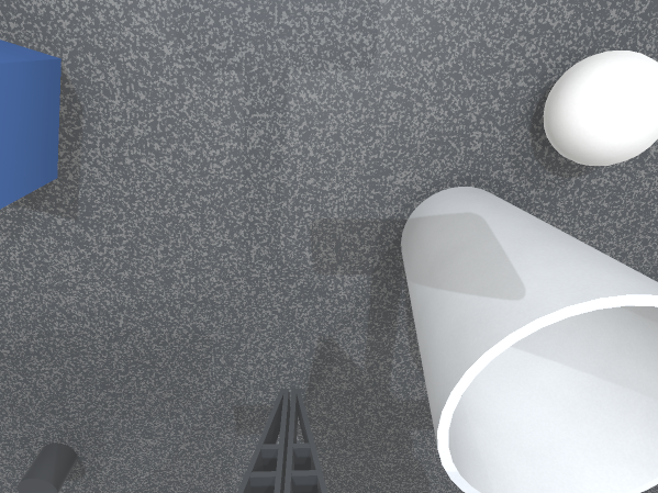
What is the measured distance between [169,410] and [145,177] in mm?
147

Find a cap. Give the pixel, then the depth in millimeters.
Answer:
(47, 472), 248 millimeters

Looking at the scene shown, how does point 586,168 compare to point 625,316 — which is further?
point 586,168

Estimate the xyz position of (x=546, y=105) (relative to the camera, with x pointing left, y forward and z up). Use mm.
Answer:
(-87, 168, 56)

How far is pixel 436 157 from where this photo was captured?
19.2cm

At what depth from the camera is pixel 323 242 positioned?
209 millimetres

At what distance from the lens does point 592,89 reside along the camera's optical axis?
149mm

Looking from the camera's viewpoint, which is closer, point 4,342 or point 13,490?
point 4,342

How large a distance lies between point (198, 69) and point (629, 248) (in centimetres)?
22.7

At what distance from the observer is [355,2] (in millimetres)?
164

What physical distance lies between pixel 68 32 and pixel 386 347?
209mm

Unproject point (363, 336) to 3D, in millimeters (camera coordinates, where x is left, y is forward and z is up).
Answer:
(-19, 236, -51)

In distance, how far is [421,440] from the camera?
0.905 feet

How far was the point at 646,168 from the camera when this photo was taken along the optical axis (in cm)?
19.8

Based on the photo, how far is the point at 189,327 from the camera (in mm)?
229

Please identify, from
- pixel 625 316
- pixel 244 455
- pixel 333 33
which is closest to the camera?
pixel 625 316

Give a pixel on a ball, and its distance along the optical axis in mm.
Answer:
(609, 108), 146 mm

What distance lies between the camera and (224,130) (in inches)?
7.22

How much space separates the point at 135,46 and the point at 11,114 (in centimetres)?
5.2

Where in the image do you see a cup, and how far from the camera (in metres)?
(556,384), 0.157 metres
